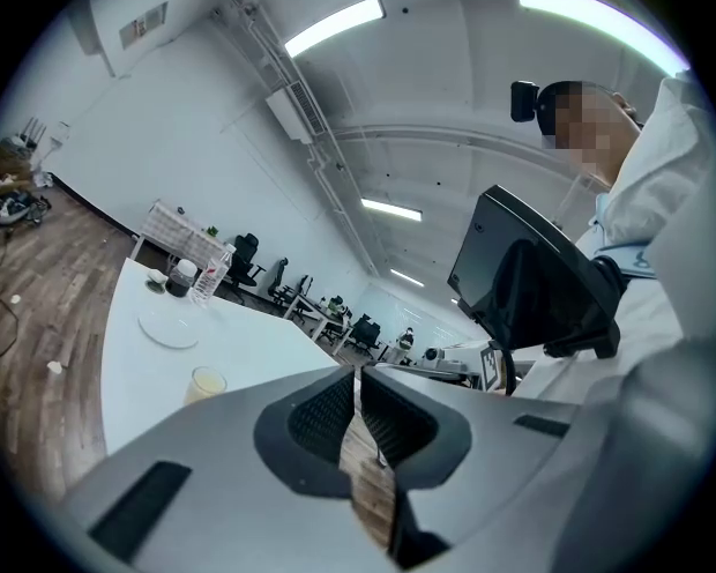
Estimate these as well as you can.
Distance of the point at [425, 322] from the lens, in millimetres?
The depth is 5299mm.
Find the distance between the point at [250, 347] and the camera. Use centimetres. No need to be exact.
Looks like 48cm.
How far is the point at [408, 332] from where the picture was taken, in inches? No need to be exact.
Somewhere near 167in.
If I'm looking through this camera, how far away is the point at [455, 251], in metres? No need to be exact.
It's about 3.95m away.
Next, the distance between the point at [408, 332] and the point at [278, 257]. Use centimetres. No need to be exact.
Looks like 353cm.
